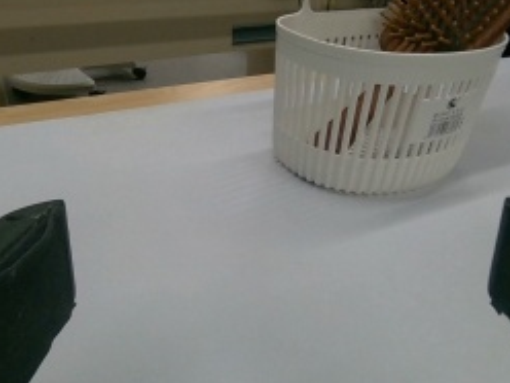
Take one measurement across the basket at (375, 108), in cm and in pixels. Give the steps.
Physical size ≈ 14.7 cm
Edges: (278, 36), (465, 140)
Apparent size = √((465 − 278)² + (140 − 36)²) = 214 px
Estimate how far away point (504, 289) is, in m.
0.09
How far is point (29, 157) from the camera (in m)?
0.34
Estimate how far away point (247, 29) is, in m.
1.57
